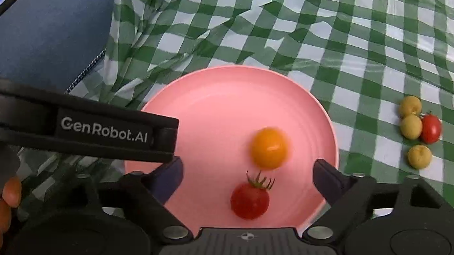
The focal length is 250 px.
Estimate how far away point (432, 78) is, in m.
0.287
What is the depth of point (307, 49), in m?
0.332
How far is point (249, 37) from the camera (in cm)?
35.0
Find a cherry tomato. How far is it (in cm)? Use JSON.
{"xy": [250, 198], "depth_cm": 18.2}
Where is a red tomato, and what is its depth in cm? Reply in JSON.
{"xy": [432, 127], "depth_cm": 22.0}
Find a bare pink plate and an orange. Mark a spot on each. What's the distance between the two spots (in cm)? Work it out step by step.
Bare pink plate: at (222, 105), depth ~ 27.1 cm
Orange: at (270, 148), depth ~ 21.0 cm
Difference across the image ~ 6.0 cm
Depth difference = 27.1 - 21.0 = 6.1 cm
Distance = sqrt(difference across the image**2 + depth difference**2) = sqrt(6.0**2 + 6.1**2) = 8.6 cm
